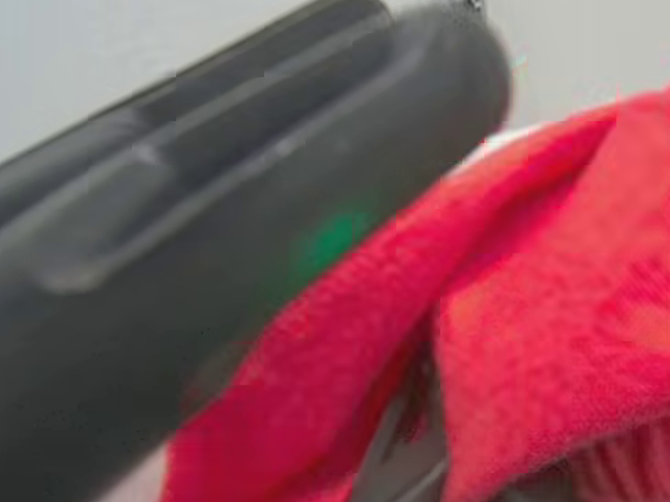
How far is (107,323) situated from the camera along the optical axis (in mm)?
56

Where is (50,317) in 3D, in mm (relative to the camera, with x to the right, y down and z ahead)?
(-22, 5, 55)

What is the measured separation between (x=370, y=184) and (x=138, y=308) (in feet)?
0.071

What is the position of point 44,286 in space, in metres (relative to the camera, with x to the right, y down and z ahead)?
(-0.022, 0.003, 0.055)

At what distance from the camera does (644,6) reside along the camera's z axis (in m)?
0.712

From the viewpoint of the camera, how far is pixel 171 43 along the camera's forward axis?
2.239ft

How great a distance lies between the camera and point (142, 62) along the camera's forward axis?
672mm

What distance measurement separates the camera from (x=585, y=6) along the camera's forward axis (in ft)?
2.521

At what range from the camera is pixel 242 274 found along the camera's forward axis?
0.058 metres

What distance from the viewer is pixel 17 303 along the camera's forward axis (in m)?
0.055

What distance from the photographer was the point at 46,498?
57 millimetres

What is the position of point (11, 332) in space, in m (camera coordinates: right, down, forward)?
(-0.024, 0.006, 0.055)

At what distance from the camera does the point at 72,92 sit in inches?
25.48
